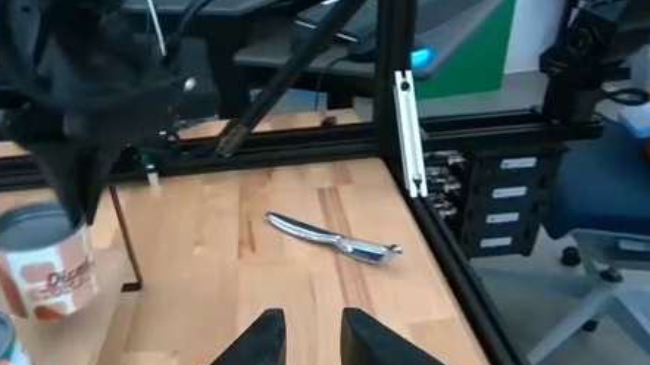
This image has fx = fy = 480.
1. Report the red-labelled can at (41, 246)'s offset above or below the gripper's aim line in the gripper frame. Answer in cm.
4.8 cm down.
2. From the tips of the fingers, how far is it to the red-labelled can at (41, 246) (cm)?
24.2 cm.
